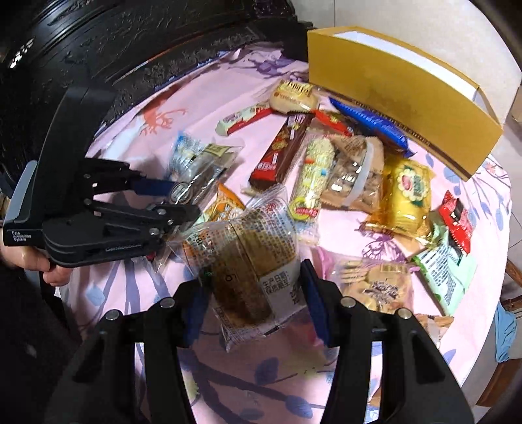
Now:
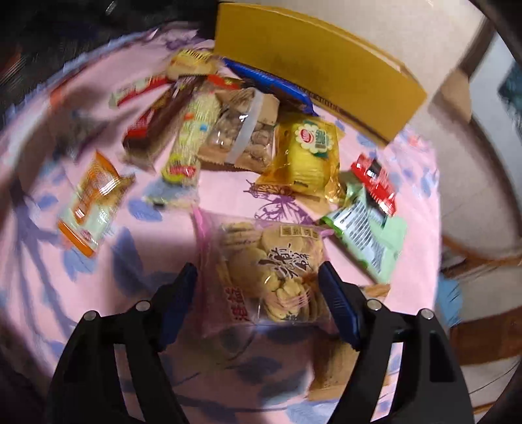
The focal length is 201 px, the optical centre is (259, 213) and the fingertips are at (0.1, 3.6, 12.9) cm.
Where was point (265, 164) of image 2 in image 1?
[373, 207]
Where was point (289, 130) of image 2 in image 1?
[392, 176]
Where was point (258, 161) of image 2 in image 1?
[367, 205]
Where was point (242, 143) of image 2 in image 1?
[357, 191]
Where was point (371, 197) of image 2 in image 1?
[452, 237]
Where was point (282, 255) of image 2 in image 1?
[380, 287]
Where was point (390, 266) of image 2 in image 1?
[458, 300]
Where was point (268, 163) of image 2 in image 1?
[375, 206]
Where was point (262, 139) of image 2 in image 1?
[372, 187]
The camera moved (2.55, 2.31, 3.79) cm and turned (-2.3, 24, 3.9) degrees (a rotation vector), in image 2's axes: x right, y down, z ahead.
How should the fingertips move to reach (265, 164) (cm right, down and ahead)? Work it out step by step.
In image 1: (373, 207)
Lens distortion: large, but it mostly cancels out here
With the camera's turn undone = (373, 207) rotated by (2.3, -24, -3.9) degrees = (278, 196)
Shift in y = 196 - 164 = 32 px
Pixels from centre = 196 - 213 = -17 px
Depth = (focal length * move down - pixels from centre * move ahead) / shift = (201 * 2.31 - (-17) * 3.79) / 32 = (464.31 - (-64.43)) / 32 = 528.74 / 32 = 16.5 cm
Right of the camera = (x - centre x) * depth / focal length = (265 - 259) * 16.5 / 201 = 0.5 cm
Down from the camera = (y - centre y) * depth / focal length = (164 - 213) * 16.5 / 201 = -4.0 cm
From the fingertips = (right, down, depth) - fingertips = (0.5, -4.0, 16.5) - (0.1, 3.6, 12.9) = (0.4, -7.6, 3.6) cm
Between the fingers? no
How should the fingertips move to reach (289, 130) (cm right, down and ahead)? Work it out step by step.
In image 1: (392, 176)
Lens distortion: large, but it mostly cancels out here
With the camera's turn undone = (392, 176) rotated by (2.3, -24, -3.9) degrees = (291, 169)
Shift in y = 169 - 130 = 39 px
Pixels from centre = 169 - 213 = -44 px
Depth = (focal length * move down - pixels from centre * move ahead) / shift = (201 * 2.31 - (-44) * 3.79) / 39 = (464.31 - (-166.76)) / 39 = 631.07 / 39 = 16.2 cm
Right of the camera ~ 2.7 cm
Down from the camera ~ -7.1 cm
From the fingertips = (right, down, depth) - fingertips = (2.7, -7.1, 16.2) - (0.1, 3.6, 12.9) = (2.6, -10.7, 3.3) cm
Between the fingers? no
